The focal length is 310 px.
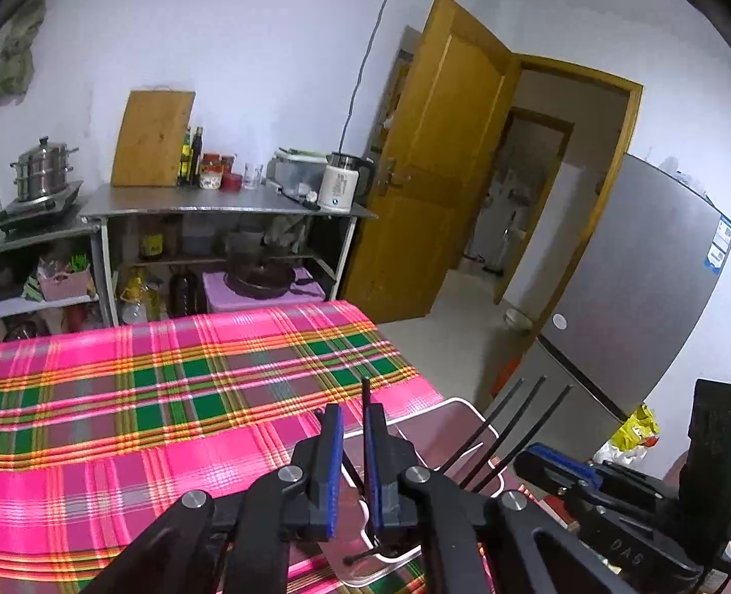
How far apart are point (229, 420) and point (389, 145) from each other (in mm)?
1335

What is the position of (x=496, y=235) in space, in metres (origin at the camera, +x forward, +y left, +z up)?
(3.715, -1.673, 0.821)

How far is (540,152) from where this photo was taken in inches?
106.84

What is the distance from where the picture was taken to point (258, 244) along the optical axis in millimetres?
1457

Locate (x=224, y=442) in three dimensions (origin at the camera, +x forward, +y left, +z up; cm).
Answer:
(30.2, 16.1, -16.2)

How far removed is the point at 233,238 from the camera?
1386 millimetres

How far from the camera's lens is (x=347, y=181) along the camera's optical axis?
47.35 inches

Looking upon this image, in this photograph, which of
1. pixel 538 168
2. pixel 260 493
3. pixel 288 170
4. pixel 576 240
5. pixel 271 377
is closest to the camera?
pixel 260 493

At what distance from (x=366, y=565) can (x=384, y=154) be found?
1.455 metres

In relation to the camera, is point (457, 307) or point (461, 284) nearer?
point (457, 307)

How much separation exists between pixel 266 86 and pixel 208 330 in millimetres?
1297

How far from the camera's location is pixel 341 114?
1469 mm

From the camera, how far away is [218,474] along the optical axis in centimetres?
26.4

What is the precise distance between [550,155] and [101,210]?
353.7cm

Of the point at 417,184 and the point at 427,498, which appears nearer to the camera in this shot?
the point at 427,498

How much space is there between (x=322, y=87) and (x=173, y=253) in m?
1.087

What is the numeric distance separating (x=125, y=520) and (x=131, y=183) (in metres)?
1.354

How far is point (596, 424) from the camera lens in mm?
813

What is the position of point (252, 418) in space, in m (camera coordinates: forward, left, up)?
(0.345, 0.138, -0.146)

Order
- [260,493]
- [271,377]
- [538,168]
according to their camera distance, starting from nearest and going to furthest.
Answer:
[260,493], [271,377], [538,168]

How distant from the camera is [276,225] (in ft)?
4.802

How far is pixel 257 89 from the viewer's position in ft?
3.846

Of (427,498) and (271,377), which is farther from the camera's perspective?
(271,377)
